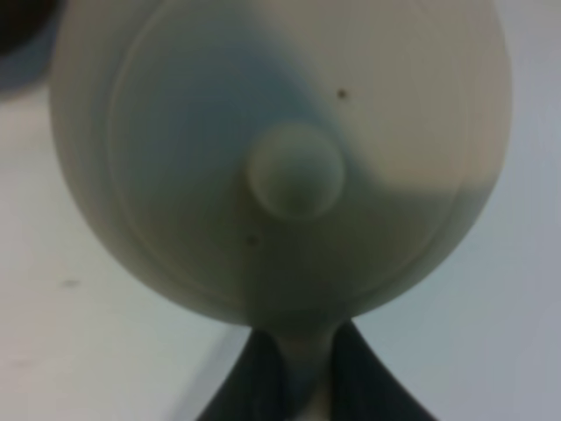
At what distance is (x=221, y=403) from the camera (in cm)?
8.6

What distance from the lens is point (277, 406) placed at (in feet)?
0.319

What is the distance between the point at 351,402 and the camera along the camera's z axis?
87 mm

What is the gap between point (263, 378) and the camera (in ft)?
0.303

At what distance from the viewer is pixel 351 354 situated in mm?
99

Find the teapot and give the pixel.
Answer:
[280, 158]
